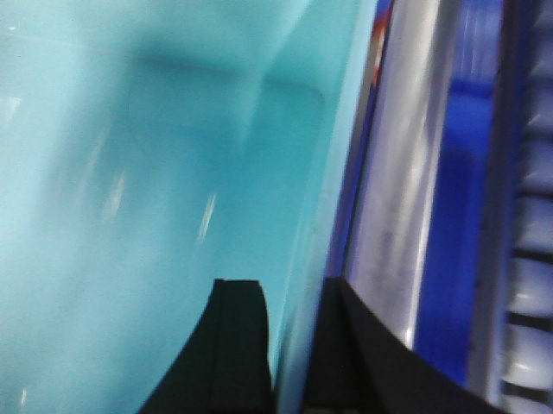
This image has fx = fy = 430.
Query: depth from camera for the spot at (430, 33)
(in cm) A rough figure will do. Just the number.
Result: 26
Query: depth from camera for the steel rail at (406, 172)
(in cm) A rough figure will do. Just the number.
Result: 24
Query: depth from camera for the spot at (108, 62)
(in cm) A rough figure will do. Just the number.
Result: 22
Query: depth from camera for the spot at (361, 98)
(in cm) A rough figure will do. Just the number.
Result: 24
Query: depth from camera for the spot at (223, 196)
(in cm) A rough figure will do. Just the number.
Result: 21
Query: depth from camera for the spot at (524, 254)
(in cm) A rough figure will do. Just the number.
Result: 23
